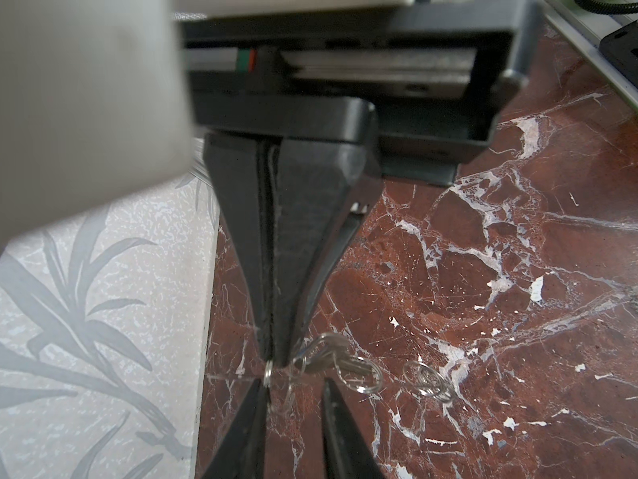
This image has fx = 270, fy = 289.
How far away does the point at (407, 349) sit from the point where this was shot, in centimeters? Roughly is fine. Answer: 36
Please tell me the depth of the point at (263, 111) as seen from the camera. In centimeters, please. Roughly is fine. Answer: 7
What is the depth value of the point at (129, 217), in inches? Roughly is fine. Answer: 21
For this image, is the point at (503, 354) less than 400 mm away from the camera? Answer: Yes
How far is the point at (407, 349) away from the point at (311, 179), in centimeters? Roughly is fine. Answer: 35
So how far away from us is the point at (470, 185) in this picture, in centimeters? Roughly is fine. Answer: 39
